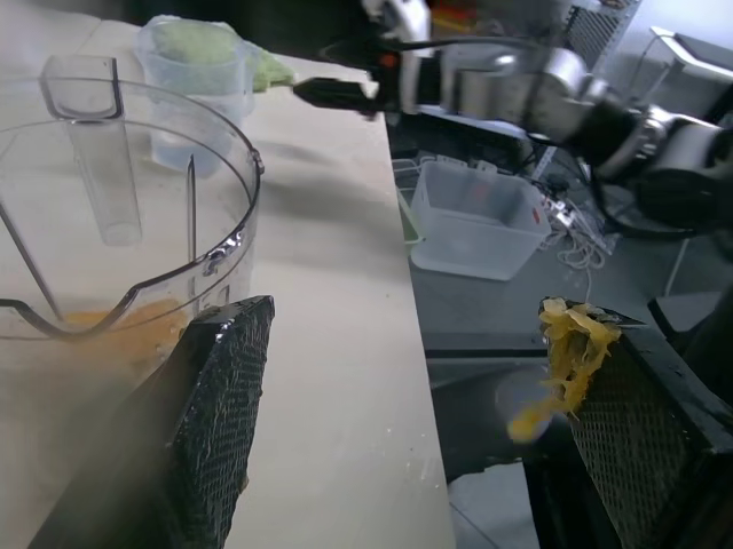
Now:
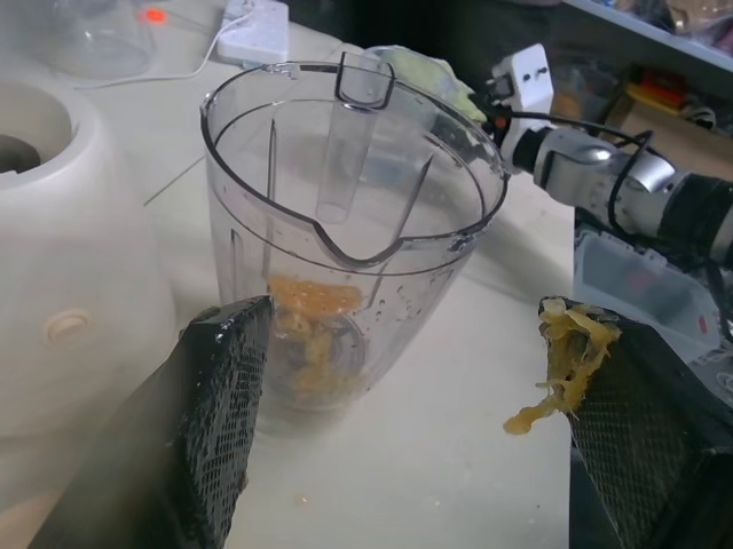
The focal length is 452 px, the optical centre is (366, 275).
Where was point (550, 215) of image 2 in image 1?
[371, 162]
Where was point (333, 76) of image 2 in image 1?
[38, 93]
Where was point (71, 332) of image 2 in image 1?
out of view
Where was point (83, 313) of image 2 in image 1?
out of view
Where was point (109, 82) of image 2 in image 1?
out of view
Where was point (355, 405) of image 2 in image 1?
hidden
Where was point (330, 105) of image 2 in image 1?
[50, 127]
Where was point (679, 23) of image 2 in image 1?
out of view
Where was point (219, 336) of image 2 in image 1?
on the gripper
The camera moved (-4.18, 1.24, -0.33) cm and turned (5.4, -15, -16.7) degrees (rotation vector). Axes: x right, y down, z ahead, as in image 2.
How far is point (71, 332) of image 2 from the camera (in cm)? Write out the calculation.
In image 1: out of view, so can't triangulate
Estimated depth ≈ 21.2 cm
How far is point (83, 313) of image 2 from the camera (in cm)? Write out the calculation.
In image 1: out of view, so can't triangulate
Estimated depth ≈ 21.1 cm
